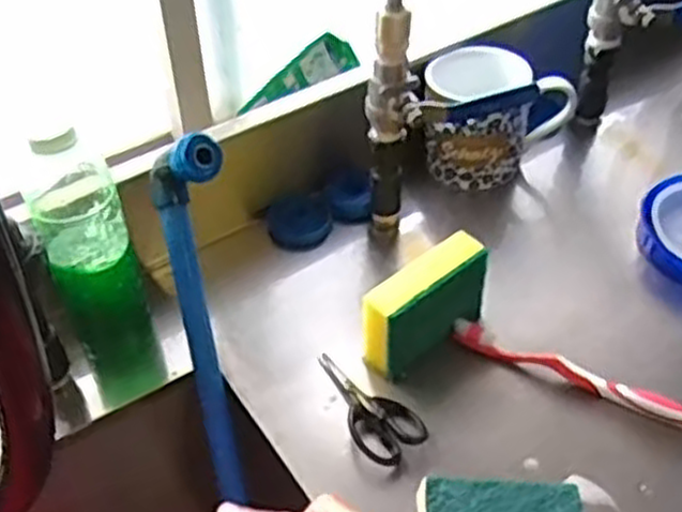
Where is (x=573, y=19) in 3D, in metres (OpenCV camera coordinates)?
(0.210, -0.214, 0.768)

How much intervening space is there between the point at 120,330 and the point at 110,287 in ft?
0.157

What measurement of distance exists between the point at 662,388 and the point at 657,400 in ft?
0.073

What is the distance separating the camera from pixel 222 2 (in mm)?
724

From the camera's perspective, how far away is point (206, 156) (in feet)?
1.910

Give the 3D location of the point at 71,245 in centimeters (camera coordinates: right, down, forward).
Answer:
(-18.5, -0.7, 56.6)

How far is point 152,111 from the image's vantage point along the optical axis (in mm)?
764

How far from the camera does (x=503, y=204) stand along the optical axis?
0.793 meters

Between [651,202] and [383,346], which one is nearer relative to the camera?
[383,346]

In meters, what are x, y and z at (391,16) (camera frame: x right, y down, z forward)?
(0.035, -0.168, 0.590)

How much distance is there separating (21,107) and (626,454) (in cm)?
55.7

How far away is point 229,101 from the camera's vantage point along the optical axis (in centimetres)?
78.1

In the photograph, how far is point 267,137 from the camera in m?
0.739

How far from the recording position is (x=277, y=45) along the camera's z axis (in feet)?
2.513

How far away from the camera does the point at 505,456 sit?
0.580 meters

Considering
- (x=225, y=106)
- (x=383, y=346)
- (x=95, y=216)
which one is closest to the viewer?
(x=95, y=216)

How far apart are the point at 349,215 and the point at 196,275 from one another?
173 millimetres

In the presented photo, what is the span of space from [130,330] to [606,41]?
489 mm

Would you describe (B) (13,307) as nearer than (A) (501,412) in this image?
Yes

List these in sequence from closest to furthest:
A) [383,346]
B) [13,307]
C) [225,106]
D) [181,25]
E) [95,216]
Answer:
1. [13,307]
2. [95,216]
3. [383,346]
4. [181,25]
5. [225,106]

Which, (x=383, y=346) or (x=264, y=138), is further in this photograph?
(x=264, y=138)

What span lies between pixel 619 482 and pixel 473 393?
0.381ft

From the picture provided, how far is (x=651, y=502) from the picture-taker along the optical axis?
21.88 inches
